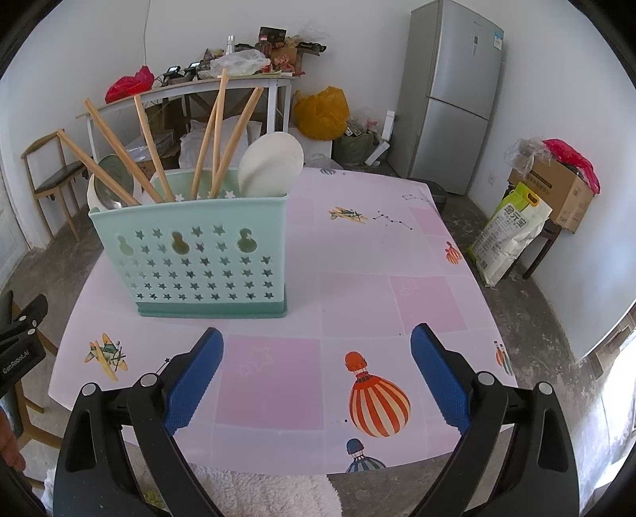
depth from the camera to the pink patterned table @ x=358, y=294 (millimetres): 294
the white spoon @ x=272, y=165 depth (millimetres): 163
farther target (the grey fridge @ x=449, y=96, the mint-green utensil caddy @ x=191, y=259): grey fridge
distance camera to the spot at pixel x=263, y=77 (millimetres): 722
